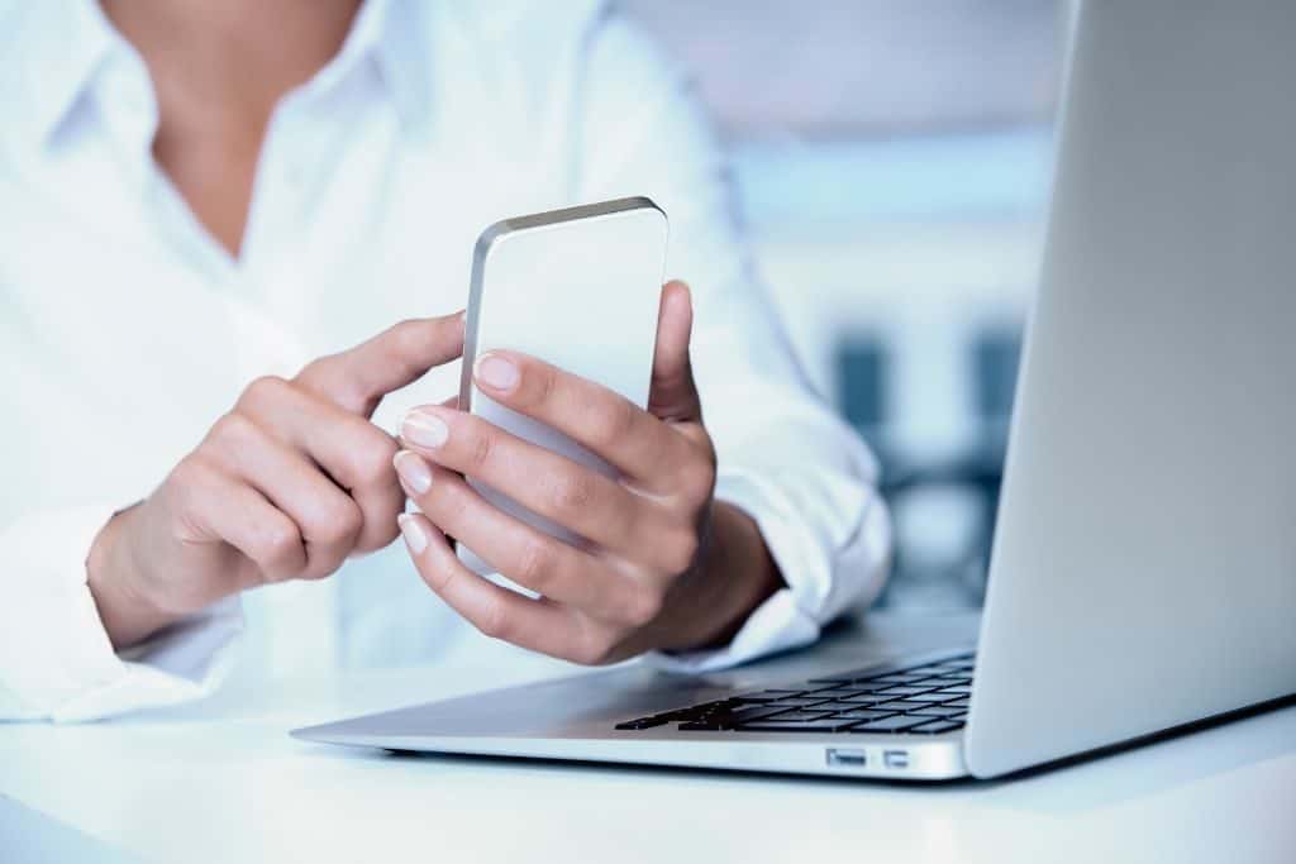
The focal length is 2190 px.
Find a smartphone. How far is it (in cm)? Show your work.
Location: (565, 316)
Edges: (477, 571), (604, 203)
Span in the image = √((604 - 477)² + (571 - 203)²) = 389 px
Actual span ≈ 11.8 cm
Depth = focal length × actual span / span in the image = 2190 × 11.8 / 389 = 66.4 cm
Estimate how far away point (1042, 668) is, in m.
0.564
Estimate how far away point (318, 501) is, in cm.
71.7
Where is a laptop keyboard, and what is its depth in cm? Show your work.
Location: (841, 705)
Edges: (616, 725), (970, 692)
Span in the image = √((970 - 616)² + (725 - 692)²) = 356 px
Actual span ≈ 11.0 cm
Depth = focal length × actual span / span in the image = 2190 × 11.0 / 356 = 67.7 cm
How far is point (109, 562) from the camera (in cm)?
82.1
